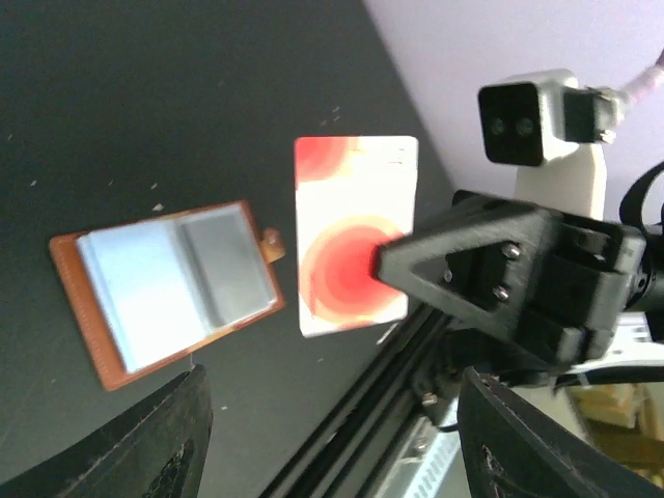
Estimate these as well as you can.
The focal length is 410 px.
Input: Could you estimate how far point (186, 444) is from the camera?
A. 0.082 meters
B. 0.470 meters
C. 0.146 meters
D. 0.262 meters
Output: A
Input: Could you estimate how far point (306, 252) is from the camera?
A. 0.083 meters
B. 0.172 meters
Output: B
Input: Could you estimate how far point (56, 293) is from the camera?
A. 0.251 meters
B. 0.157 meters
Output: A
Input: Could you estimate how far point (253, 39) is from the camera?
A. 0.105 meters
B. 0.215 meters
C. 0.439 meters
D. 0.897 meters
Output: C
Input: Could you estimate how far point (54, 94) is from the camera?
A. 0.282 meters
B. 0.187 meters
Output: A
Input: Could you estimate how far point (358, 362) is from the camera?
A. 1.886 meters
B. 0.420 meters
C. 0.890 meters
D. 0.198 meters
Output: B
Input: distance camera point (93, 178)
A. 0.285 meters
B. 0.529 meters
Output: A
